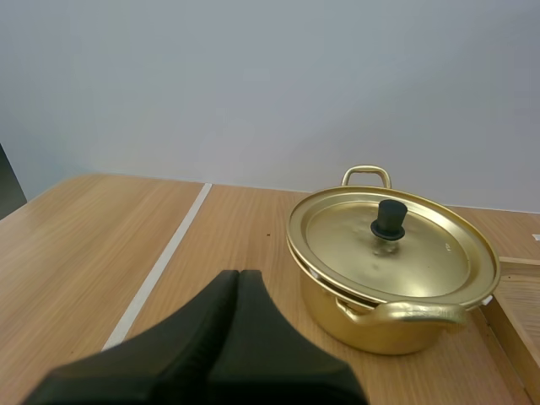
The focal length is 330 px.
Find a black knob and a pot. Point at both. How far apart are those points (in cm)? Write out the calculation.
Black knob: pixel (386, 227), depth ≈ 26.7 cm
Pot: pixel (396, 267), depth ≈ 24.1 cm
Offset in the image plane ≈ 2.8 cm
Depth offset = 26.7 − 24.1 = 2.6 cm
Straight-line distance = √(offset in the image plane² + depth offset²) = √(2.8² + 2.6²) = 3.8 cm
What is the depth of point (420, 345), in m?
0.250
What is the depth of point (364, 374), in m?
0.245
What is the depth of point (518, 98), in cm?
39.1
